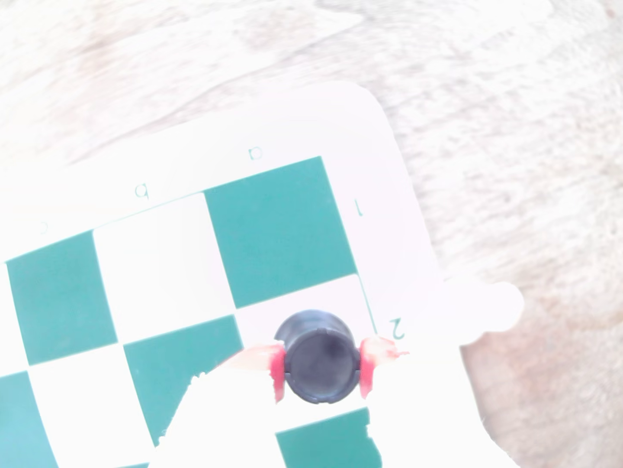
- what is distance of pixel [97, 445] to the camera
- around 14.5 cm
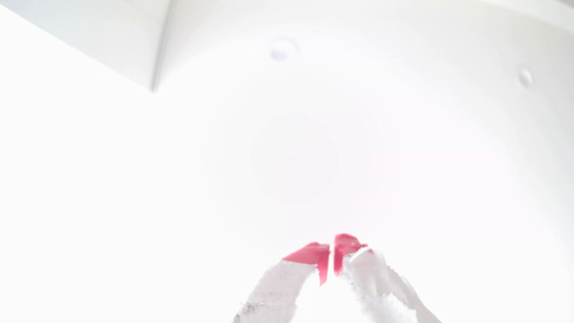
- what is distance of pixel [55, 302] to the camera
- around 28.3 cm
